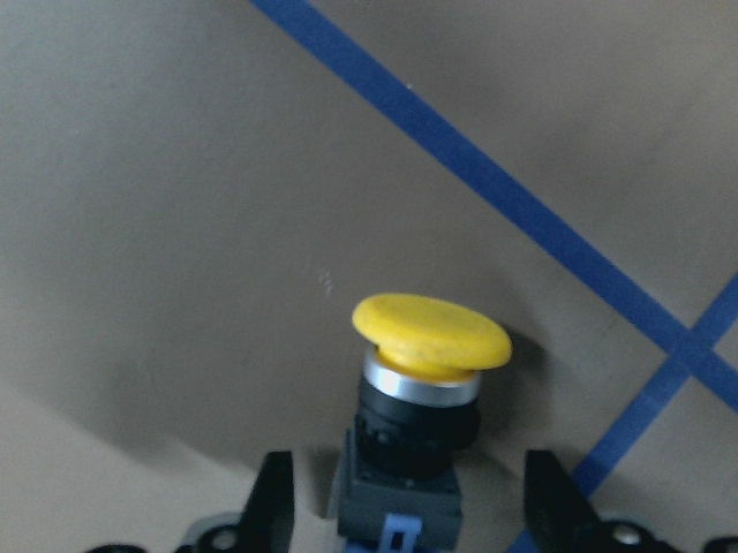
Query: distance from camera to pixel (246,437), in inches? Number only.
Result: 6.2
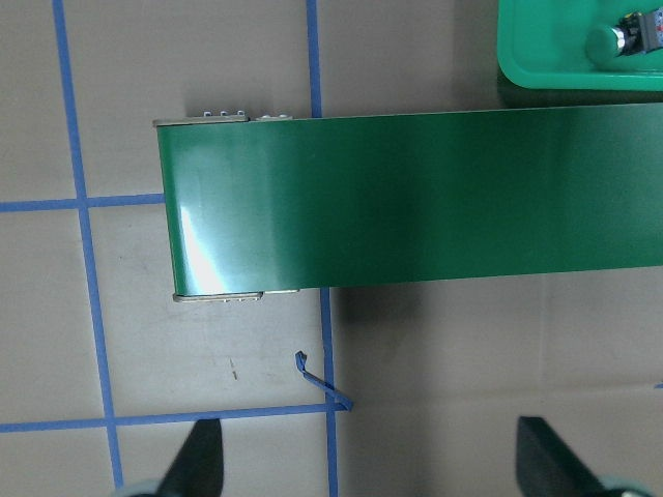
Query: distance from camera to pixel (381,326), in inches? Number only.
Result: 20.4
